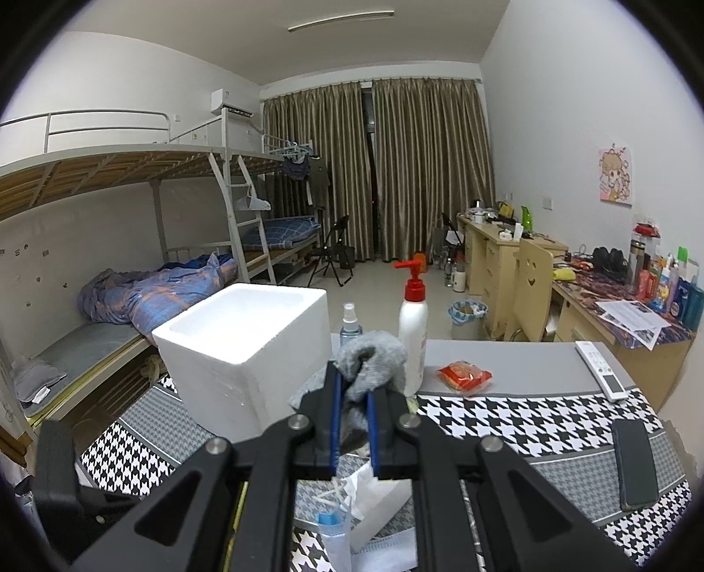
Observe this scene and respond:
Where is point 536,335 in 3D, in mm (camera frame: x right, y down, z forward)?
(788, 156, 958)

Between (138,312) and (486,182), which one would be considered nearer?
(138,312)

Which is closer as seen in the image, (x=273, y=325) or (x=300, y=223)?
(x=273, y=325)

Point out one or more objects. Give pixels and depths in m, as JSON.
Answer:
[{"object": "table", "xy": [519, 365], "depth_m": 0.415}, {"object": "red packet", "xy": [464, 376], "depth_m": 0.379}, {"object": "white pump bottle", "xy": [412, 335], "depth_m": 0.345}, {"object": "white foam box", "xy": [247, 348], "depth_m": 0.235}, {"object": "grey sock", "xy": [374, 357], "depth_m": 0.107}, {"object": "small spray bottle", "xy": [350, 324], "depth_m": 0.407}]

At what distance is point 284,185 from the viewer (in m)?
3.817

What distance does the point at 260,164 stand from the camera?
2667mm

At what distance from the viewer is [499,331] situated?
5.732 ft

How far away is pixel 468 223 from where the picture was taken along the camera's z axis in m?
2.468

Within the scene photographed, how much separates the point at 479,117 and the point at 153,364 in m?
4.482

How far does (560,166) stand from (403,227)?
2.450 meters

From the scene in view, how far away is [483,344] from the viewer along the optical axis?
0.495 metres

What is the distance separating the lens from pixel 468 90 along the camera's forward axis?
268.5 centimetres

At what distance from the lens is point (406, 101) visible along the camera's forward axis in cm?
297.1

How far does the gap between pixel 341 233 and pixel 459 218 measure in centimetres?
149.7

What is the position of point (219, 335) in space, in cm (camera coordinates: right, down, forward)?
(-20.2, 5.5, 37.3)

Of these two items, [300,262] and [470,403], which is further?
[300,262]

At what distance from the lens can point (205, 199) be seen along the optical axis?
2711 mm

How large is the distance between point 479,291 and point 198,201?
3254 millimetres
